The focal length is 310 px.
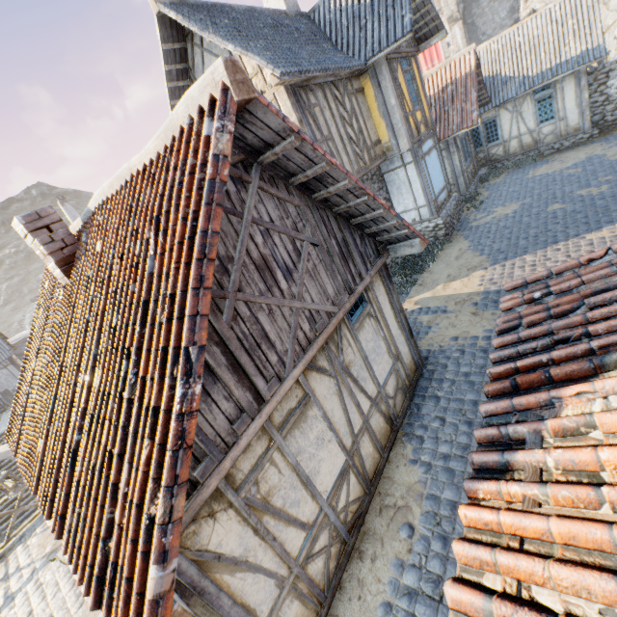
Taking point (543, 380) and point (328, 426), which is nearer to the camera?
point (543, 380)

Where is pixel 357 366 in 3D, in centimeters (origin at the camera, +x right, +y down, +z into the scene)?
(83, 99, 525)

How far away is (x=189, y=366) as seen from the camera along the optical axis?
2107 millimetres

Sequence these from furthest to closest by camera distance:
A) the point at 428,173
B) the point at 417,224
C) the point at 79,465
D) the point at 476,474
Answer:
the point at 417,224, the point at 428,173, the point at 79,465, the point at 476,474

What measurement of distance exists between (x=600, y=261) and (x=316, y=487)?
4.06m

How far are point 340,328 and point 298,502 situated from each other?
248 cm

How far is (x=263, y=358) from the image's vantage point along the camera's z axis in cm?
343

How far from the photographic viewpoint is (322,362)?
458cm

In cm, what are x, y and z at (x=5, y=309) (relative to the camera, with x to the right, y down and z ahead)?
(-6480, 31, 6594)

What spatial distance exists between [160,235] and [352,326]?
3.29 m

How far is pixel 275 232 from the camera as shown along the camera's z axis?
12.2 feet

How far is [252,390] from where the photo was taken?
10.7 feet

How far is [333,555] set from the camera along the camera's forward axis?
4.39 m

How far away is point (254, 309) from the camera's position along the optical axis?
340 cm

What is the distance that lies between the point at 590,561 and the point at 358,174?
10.5m

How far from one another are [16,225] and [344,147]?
8342 mm

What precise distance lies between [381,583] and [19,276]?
104 meters

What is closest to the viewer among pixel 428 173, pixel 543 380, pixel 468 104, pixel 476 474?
pixel 476 474

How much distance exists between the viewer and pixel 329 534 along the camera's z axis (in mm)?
4348

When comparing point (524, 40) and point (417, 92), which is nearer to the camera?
point (417, 92)

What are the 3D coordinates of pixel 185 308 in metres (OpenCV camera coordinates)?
(-0.93, 0.00, 2.32)

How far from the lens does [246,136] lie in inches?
127

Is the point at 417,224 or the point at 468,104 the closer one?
the point at 417,224
